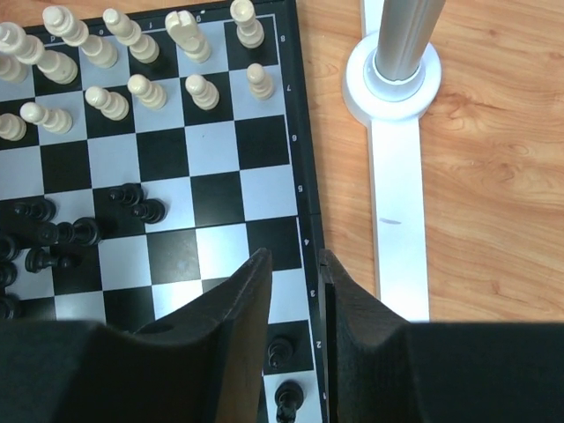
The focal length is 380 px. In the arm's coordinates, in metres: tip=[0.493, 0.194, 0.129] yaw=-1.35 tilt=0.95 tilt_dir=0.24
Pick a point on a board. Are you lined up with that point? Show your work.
Board: at (220, 160)
Going straight down, the gripper lands at: (303, 252)
Offset right in the image ≈ -0.052 m
Offset up in the image ≈ 0.057 m
Image right, in the arm's axes = (cos(yaw), sin(yaw)) = (cos(-1.35), sin(-1.35)) = (0.219, -0.976)
Image up, in the arm's axes = (-sin(yaw), cos(yaw)) = (0.976, 0.219)
Move = offset right · image right + offset up · image up = -0.052 · (0.219, -0.976) + 0.057 · (0.976, 0.219) = (0.044, 0.063) m
Goal = tip + move = (0.493, 0.194) + (0.044, 0.063) = (0.537, 0.257) m
Distance to move = √(0.044² + 0.063²) = 0.077 m
Lined up (within 0.02 m)? 0.077 ≥ 0.02, so no
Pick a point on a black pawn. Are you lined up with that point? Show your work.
Black pawn: at (148, 211)
Going straight down, the gripper lands at: (303, 252)
Offset right in the image ≈ -0.091 m
Offset up in the image ≈ 0.024 m
Image right, in the arm's axes = (cos(yaw), sin(yaw)) = (cos(-1.35), sin(-1.35)) = (0.219, -0.976)
Image up, in the arm's axes = (-sin(yaw), cos(yaw)) = (0.976, 0.219)
Move = offset right · image right + offset up · image up = -0.091 · (0.219, -0.976) + 0.024 · (0.976, 0.219) = (0.003, 0.094) m
Goal = tip + move = (0.493, 0.194) + (0.003, 0.094) = (0.496, 0.288) m
Distance to move = √(0.003² + 0.094²) = 0.094 m
Lined up (within 0.02 m)? 0.094 ≥ 0.02, so no
